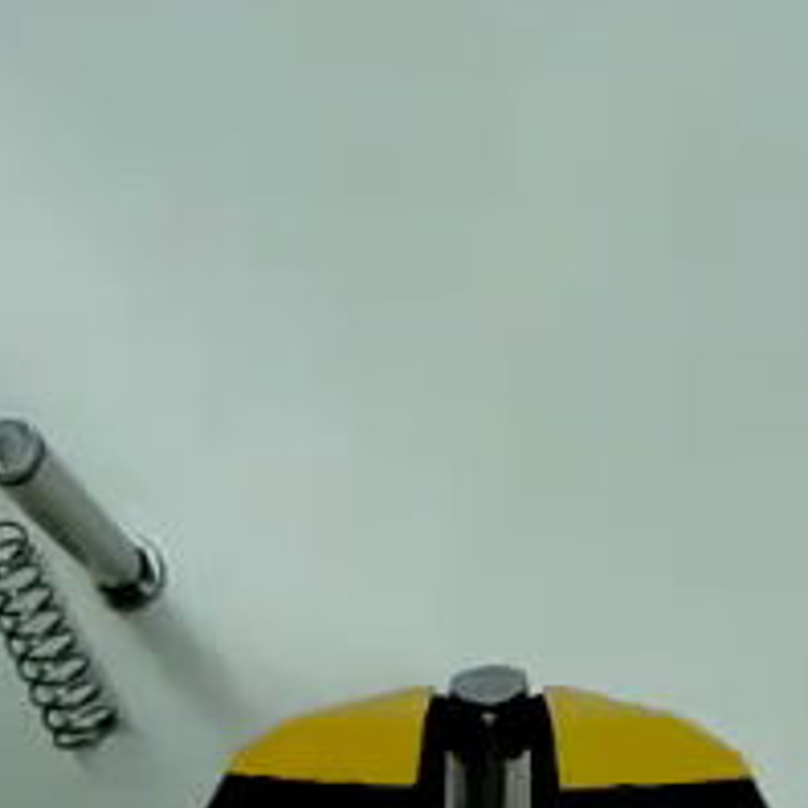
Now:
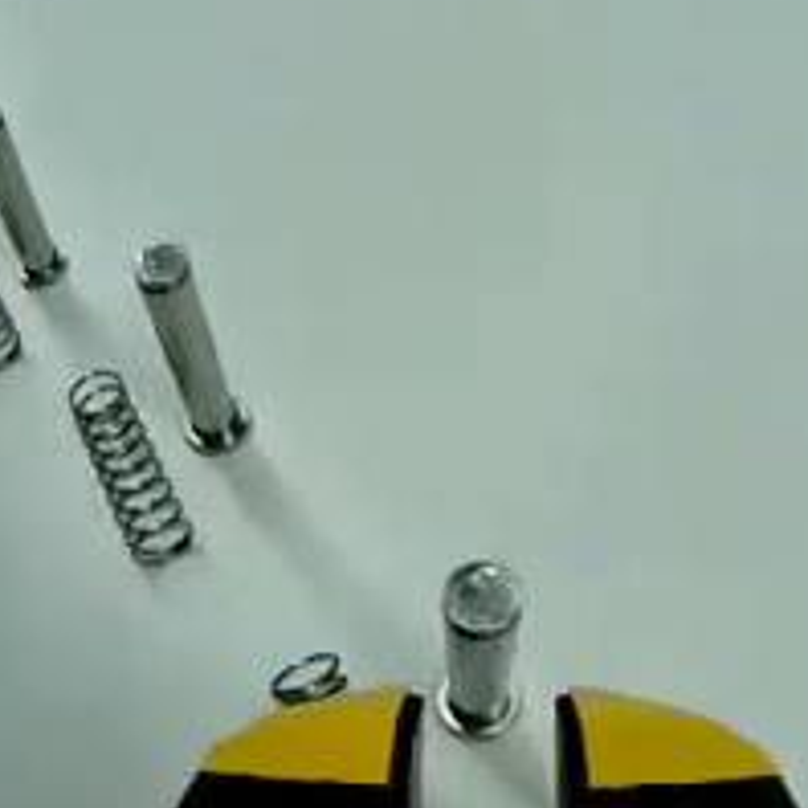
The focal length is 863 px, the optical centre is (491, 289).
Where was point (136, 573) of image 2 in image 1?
[61, 754]
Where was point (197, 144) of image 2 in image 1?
[88, 203]
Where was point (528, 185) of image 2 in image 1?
[463, 224]
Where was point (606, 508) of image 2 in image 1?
[571, 643]
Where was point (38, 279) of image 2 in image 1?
out of view
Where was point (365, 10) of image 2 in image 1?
[271, 10]
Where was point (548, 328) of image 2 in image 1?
[494, 415]
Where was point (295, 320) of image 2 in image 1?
[204, 427]
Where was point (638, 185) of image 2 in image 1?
[592, 212]
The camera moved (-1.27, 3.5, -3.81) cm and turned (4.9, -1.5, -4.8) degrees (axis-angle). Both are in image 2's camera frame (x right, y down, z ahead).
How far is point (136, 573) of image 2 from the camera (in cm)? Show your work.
In image 1: (61, 754)
Lens distortion: too large to triangulate
Estimated depth ≈ 17.6 cm
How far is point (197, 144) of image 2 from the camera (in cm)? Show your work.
In image 1: (88, 203)
Lens distortion: too large to triangulate
Estimated depth ≈ 28.5 cm
